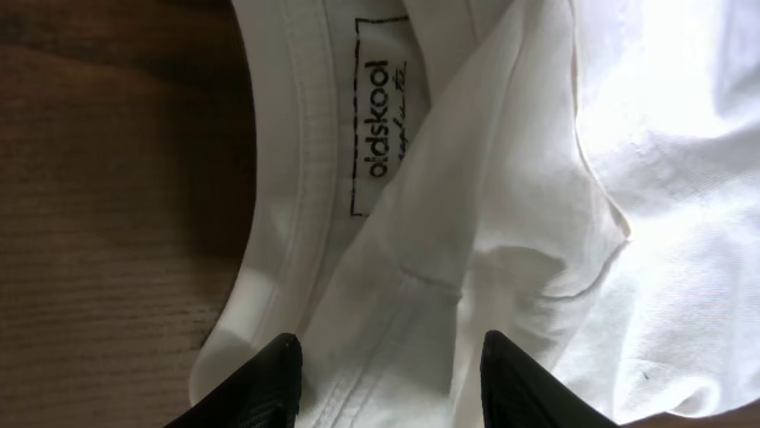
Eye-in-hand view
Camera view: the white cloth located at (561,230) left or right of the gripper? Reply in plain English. Relative to the end effector, the white cloth located at (561,230) falls on the right.
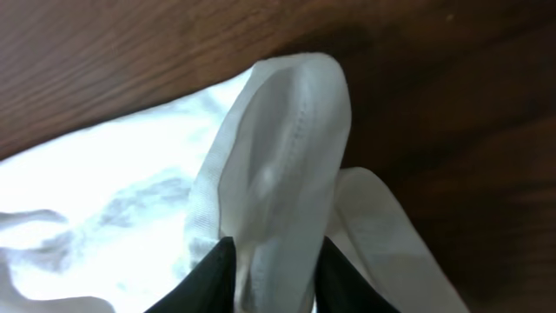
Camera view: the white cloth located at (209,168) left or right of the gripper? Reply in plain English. Relative to the end effector, the white cloth located at (209,168) falls on the left.
